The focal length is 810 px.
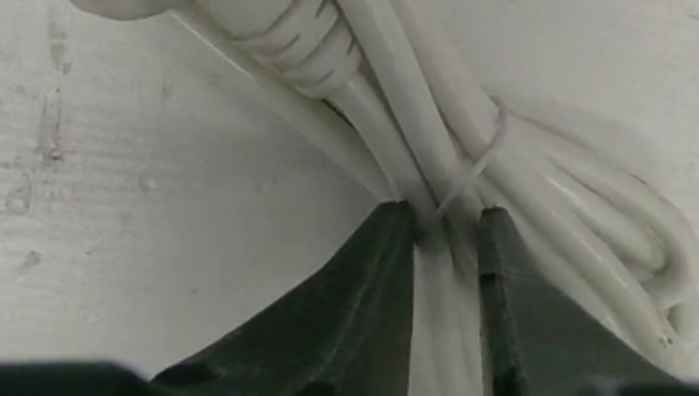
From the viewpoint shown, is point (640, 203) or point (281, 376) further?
point (640, 203)

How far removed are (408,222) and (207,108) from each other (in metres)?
0.052

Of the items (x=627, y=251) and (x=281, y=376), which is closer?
(x=281, y=376)

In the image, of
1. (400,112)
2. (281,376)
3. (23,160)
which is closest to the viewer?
(281,376)

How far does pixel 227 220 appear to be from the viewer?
172mm

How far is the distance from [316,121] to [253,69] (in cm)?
1.5

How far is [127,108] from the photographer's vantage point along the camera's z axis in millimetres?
161

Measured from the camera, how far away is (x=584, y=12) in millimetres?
165

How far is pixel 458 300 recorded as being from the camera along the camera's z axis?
0.164 m

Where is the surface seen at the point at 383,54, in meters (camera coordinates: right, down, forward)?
(0.006, -0.024, 0.135)

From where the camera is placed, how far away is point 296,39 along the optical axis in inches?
5.24

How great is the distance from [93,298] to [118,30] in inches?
2.16

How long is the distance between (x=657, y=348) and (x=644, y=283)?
15 millimetres

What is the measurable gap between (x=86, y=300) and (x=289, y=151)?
0.050 m

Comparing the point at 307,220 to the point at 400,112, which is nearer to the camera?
the point at 400,112

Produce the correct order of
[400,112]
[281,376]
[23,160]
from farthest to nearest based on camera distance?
[23,160]
[400,112]
[281,376]

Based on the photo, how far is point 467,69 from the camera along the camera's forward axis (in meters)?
0.154

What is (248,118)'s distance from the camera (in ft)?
0.541

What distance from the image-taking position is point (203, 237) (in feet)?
0.565

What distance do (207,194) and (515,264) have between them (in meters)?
0.080

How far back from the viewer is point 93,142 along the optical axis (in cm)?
16.3

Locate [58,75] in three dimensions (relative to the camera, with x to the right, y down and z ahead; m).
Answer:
(-0.053, -0.023, 0.158)

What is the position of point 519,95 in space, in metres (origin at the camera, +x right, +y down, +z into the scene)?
(0.037, -0.022, 0.170)
